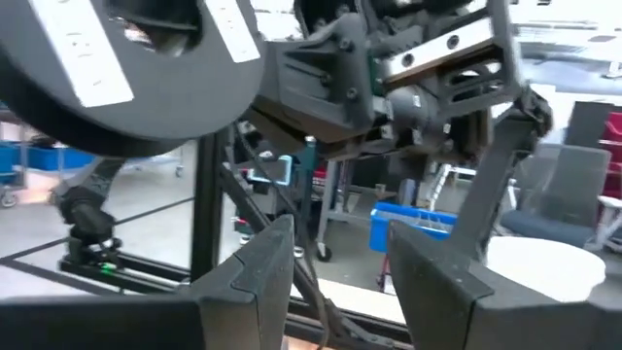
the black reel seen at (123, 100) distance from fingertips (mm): 75
